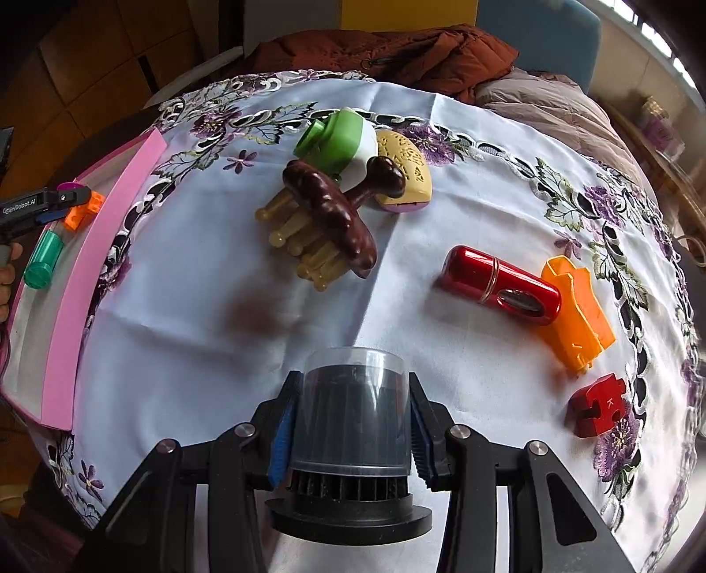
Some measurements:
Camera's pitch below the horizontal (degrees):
63
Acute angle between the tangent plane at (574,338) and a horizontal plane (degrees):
79
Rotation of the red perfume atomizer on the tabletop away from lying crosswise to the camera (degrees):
22
